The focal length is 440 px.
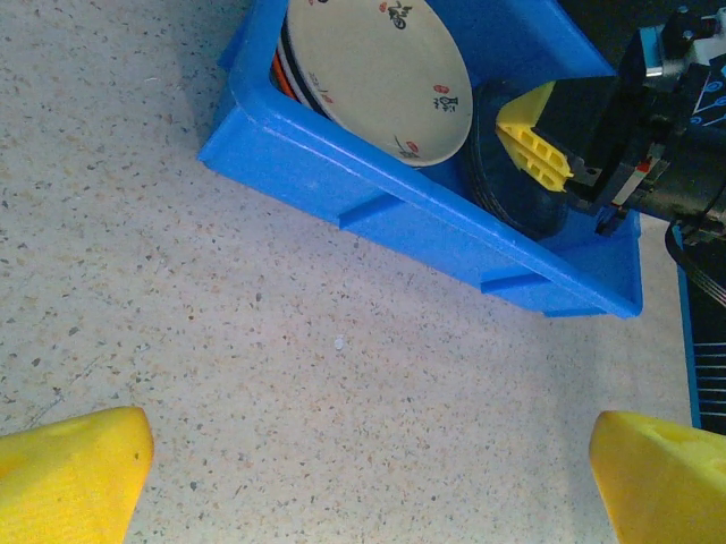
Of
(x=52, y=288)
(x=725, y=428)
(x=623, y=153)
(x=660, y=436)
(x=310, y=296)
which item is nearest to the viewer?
(x=660, y=436)

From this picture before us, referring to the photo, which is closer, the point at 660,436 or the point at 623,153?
the point at 660,436

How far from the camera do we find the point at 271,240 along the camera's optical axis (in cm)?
27.5

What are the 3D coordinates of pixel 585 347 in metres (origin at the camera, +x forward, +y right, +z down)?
(0.494, 0.251, 0.086)

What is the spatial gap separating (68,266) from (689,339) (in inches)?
33.58

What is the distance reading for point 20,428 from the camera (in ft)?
0.610

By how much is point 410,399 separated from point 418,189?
168mm

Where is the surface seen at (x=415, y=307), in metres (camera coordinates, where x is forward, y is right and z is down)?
(0.341, 0.041, 0.028)

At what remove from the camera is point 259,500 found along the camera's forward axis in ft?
0.794

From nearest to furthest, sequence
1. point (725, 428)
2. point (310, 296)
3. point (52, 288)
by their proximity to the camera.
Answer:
point (52, 288) → point (310, 296) → point (725, 428)

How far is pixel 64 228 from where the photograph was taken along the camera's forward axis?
0.208m

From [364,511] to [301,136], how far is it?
233mm

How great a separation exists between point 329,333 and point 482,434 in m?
0.169

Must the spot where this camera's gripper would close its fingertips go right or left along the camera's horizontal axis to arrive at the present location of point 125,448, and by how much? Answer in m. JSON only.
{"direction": "left", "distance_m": 0.047}

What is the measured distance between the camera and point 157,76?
0.248 m

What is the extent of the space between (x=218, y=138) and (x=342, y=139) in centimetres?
6.5

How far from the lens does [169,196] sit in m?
0.241

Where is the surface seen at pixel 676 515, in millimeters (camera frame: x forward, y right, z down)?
(68, 49, 38)

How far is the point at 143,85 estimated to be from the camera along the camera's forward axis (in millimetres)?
242

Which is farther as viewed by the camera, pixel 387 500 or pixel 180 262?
pixel 387 500

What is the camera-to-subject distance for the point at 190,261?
0.793 ft

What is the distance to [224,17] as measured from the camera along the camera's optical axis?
28.1cm

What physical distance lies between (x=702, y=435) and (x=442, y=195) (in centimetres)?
17.0

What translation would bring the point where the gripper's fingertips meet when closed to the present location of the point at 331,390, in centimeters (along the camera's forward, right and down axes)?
(19.0, -2.1, 4.2)

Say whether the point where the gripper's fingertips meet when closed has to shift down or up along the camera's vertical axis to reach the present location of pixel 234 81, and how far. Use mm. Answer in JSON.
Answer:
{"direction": "up", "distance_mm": 111}

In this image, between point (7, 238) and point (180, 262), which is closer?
point (7, 238)

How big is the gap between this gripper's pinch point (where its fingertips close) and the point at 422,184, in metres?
0.153
